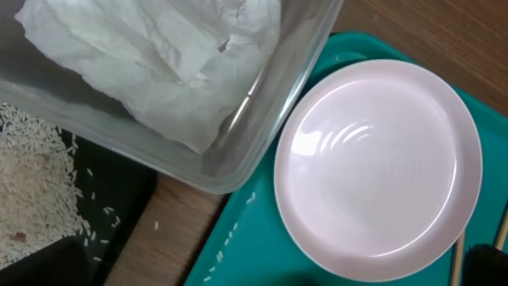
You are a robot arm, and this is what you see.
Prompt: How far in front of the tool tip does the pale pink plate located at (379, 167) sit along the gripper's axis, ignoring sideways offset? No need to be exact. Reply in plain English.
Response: 22 centimeters or so.

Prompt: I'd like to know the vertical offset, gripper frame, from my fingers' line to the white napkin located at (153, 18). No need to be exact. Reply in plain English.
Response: Move 2 centimeters up.

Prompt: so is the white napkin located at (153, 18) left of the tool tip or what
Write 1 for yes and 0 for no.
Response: 1

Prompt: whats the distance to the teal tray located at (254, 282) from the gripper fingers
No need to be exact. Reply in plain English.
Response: My estimate: 26 centimeters.

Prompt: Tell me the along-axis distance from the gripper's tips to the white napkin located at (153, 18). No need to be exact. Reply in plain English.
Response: Around 18 centimeters forward.

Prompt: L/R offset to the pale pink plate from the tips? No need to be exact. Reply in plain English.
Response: Around 9 centimeters to the right.

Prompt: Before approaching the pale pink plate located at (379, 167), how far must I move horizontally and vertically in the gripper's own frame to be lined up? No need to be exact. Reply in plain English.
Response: Shift 9 centimeters to the right and 12 centimeters down.

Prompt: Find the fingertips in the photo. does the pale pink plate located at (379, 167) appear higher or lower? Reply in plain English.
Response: In the photo, the pale pink plate located at (379, 167) appears higher than the fingertips.

